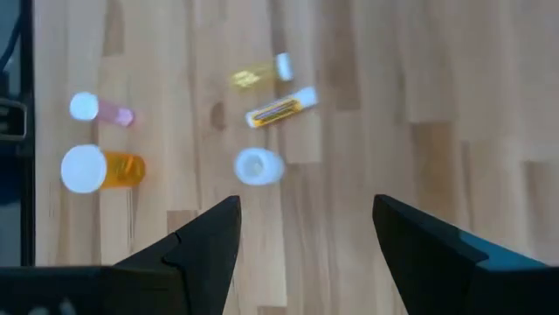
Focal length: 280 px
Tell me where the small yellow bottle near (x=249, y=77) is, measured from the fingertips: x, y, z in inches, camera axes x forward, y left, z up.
[7.6, 1.9, 4.1]
